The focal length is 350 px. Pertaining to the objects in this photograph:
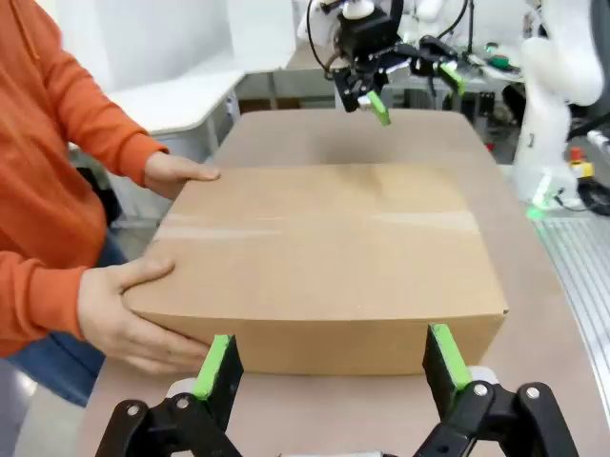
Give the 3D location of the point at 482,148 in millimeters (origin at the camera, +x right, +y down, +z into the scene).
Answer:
(389, -187, 673)

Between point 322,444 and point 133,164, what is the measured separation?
17.45 inches

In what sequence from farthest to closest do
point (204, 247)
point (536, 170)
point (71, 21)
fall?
point (71, 21)
point (536, 170)
point (204, 247)

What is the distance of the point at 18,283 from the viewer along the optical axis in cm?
26.6

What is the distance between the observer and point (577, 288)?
534mm

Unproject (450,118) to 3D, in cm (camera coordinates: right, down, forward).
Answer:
(36.8, -29.2, 79.1)

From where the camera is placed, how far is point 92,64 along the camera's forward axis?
4.723 ft

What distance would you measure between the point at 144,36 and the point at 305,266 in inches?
79.93

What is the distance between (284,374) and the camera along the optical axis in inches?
13.39

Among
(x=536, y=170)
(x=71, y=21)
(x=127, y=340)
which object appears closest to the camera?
(x=127, y=340)

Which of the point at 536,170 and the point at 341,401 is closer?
the point at 341,401

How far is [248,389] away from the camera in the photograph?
32.8 cm

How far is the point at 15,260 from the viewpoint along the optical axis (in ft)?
0.915

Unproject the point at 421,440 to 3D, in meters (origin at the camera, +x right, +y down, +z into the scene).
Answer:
(0.110, 0.194, 0.272)

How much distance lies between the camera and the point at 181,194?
1.409ft

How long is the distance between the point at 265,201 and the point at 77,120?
0.336 metres

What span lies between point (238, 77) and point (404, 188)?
42.02 inches

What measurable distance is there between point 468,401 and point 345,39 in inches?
16.77

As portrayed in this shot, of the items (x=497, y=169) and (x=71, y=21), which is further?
(x=71, y=21)

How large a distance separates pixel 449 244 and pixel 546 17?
1.918 feet

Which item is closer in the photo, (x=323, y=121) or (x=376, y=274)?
(x=376, y=274)

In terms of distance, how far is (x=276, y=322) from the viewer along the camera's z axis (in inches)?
10.92

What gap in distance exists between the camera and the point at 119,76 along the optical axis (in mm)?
1566
